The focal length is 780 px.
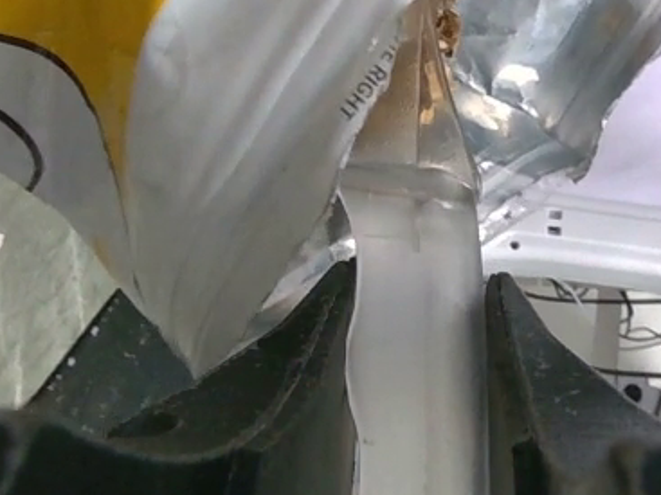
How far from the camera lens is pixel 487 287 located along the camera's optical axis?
0.13 m

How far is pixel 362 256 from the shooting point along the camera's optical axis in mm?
123

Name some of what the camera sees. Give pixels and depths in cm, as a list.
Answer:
- translucent white scoop handle [415, 278]: 12.1 cm

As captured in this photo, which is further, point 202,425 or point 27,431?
point 202,425

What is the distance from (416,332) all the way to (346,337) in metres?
0.01

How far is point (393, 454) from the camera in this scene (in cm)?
11.3

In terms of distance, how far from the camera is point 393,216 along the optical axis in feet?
0.41

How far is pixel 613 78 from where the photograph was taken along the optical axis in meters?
0.16

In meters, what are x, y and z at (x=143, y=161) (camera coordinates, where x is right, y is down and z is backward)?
(-0.026, -0.013, -0.118)

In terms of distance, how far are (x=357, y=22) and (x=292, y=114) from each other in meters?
0.02

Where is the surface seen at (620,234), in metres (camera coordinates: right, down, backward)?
(0.181, -0.007, -0.465)

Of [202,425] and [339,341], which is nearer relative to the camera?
[202,425]

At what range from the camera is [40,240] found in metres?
0.38

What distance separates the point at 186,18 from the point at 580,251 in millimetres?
397

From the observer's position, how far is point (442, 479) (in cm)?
11.2

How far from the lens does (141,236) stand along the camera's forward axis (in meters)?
0.13

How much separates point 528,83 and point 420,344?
0.248 feet
